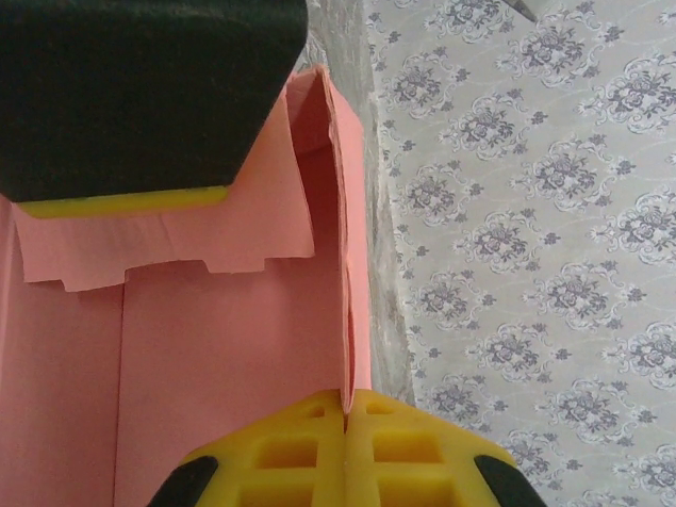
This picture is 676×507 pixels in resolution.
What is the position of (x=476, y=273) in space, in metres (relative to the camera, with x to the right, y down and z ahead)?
(0.146, 0.021, 0.437)

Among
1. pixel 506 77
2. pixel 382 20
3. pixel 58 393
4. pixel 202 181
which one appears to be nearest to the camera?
pixel 202 181

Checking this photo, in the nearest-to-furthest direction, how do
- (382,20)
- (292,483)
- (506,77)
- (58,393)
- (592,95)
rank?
(292,483) → (58,393) → (592,95) → (506,77) → (382,20)

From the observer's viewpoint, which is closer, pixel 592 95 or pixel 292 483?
pixel 292 483

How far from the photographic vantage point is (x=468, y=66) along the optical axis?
413mm

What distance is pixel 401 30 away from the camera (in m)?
0.436

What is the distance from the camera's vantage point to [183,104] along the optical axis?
6.4 cm

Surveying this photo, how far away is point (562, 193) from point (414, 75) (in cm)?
19.2

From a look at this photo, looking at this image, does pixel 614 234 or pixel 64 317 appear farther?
pixel 614 234

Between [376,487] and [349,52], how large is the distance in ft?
1.241

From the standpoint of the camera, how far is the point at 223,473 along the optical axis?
60mm

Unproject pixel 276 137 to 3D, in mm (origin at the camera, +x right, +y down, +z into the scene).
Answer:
(-13, -25, 89)

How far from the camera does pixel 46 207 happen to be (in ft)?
0.235

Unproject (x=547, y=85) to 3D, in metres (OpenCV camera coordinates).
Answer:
(0.197, -0.158, 0.386)

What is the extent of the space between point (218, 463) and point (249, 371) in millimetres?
64

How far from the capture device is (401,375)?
41.3 centimetres

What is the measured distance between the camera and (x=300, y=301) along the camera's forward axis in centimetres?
12.2

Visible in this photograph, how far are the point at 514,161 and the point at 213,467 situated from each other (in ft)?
1.357

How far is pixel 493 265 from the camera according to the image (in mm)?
428

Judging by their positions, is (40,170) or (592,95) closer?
(40,170)

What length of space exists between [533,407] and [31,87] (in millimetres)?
481

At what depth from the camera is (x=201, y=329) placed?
133 mm

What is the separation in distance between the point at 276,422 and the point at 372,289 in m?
0.293
